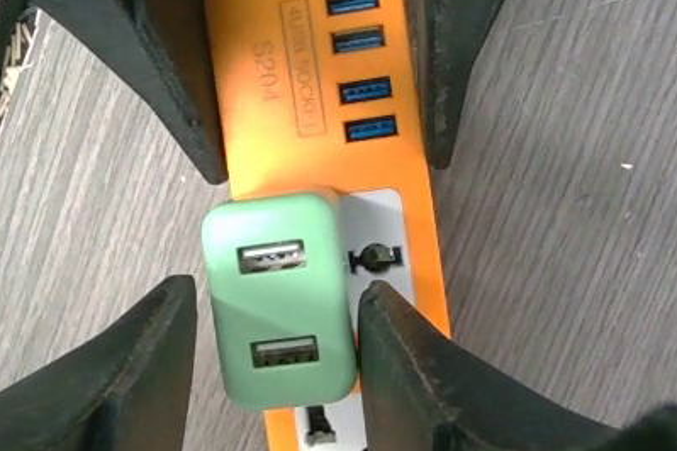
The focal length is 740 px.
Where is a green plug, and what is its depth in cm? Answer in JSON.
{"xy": [272, 243], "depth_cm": 13.5}
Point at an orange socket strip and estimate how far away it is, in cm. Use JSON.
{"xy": [282, 70], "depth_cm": 17.6}
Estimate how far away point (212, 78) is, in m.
0.178
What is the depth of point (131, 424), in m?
0.087
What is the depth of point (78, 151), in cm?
21.7
